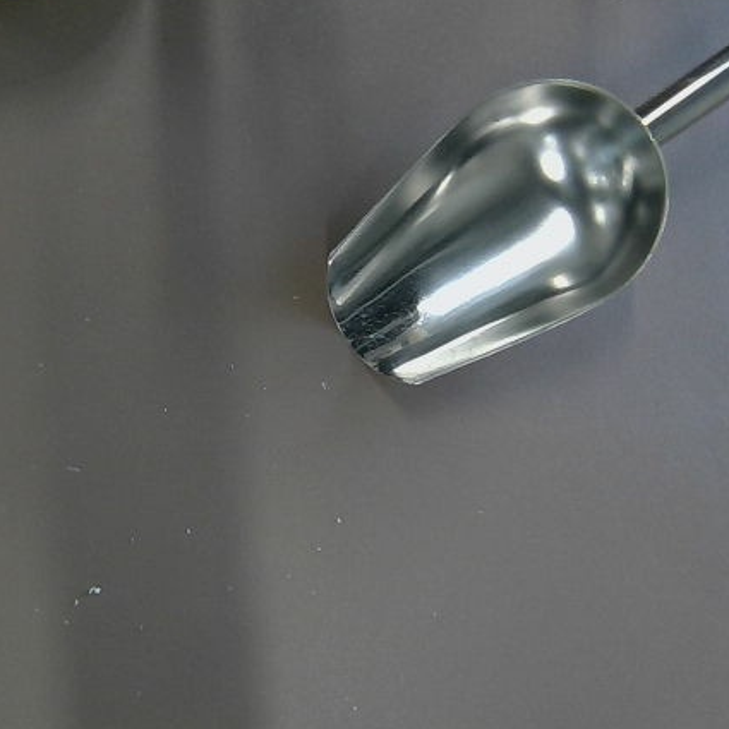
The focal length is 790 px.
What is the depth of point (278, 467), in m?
0.371
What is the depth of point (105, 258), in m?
0.376
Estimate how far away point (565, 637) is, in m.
0.364
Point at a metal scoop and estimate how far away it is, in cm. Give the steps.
Pixel: (500, 235)
Edge pixels: (539, 83), (655, 244)
Size in pixels = sqrt((655 - 539)**2 + (244 - 83)**2) = 198 px
Real size ~ 8.2 cm
Distance from the camera = focal length * real size / size in pixels = 790 * 8.2 / 198 = 32.7 cm
